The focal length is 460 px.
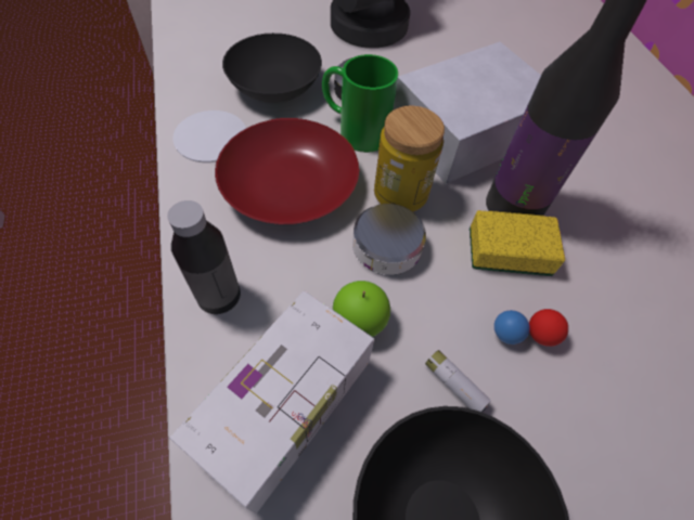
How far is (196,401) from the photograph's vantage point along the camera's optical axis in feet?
1.500

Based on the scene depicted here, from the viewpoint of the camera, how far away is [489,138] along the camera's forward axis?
590 millimetres

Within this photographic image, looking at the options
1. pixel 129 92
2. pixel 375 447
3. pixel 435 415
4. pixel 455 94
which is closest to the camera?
pixel 375 447

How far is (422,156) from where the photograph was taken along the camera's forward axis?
1.672 ft

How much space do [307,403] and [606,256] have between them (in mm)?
416

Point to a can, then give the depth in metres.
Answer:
(388, 238), 0.529 metres

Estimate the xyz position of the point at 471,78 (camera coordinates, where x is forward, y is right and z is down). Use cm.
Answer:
(62.2, 16.7, -24.4)

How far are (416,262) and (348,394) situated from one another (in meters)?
0.176

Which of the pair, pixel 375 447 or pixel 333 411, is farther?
pixel 333 411

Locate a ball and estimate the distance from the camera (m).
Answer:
[511, 327], 0.477 m

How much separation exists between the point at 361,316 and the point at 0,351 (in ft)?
4.612

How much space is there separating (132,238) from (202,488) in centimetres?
136.8

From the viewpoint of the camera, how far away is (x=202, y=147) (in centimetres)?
63.7

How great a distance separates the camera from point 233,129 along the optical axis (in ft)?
2.162

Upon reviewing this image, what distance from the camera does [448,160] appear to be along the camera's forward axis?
0.596m

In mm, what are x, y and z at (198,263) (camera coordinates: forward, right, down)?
(421, -135, 3)

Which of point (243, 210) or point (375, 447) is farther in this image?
point (243, 210)

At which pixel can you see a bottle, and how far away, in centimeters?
(203,258), 42.0 centimeters

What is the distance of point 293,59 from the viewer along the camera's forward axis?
0.731m

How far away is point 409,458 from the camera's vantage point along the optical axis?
421 millimetres

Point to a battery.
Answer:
(458, 381)
